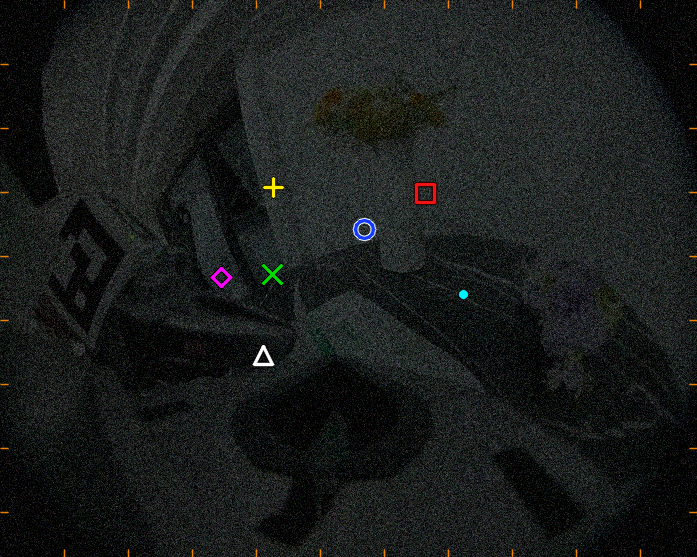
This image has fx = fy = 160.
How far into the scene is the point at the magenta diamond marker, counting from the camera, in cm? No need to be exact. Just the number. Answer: 193
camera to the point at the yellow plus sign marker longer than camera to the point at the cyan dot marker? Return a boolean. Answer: True
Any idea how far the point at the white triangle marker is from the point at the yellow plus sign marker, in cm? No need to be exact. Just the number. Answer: 68
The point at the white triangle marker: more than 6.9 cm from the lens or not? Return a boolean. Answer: True
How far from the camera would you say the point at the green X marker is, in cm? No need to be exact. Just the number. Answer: 145
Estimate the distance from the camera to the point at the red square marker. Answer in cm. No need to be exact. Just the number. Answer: 44
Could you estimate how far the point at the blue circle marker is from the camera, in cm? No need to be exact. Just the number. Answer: 58
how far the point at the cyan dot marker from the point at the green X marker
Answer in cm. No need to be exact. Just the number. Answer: 148
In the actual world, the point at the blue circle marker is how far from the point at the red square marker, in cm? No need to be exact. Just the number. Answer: 24
